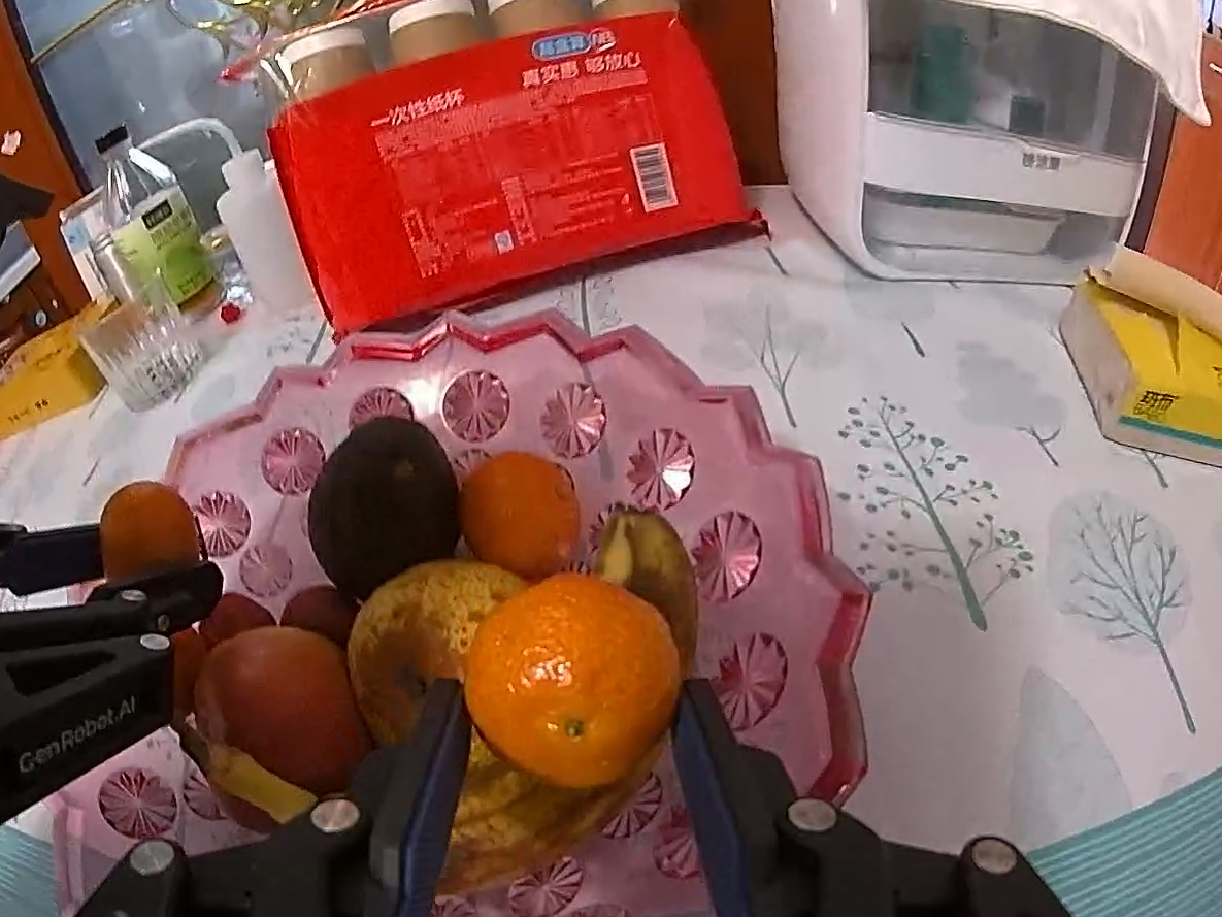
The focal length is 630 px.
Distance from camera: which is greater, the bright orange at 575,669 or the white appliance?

the white appliance

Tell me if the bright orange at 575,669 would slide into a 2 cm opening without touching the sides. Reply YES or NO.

NO

